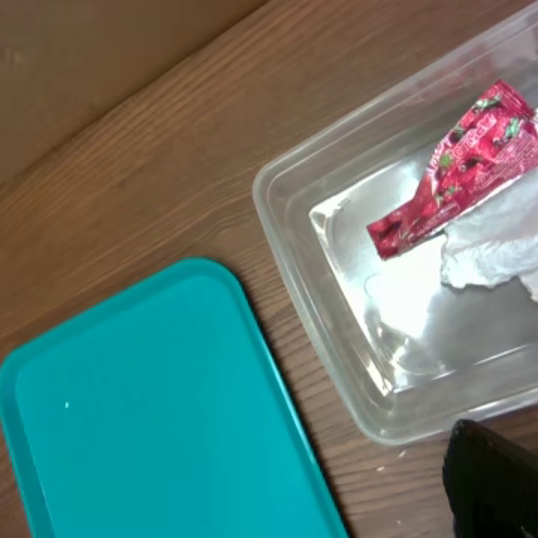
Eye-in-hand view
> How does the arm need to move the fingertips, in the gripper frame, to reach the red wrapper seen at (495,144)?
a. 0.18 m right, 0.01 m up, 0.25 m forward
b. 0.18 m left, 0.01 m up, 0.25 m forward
a.
